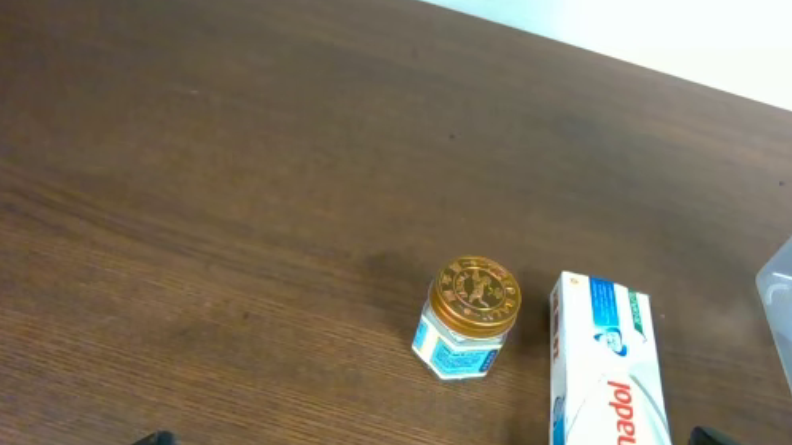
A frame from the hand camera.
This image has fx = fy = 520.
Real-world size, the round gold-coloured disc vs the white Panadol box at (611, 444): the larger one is the white Panadol box.
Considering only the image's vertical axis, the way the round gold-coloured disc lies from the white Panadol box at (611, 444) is up.
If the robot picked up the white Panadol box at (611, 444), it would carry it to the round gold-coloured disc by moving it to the left in the frame.
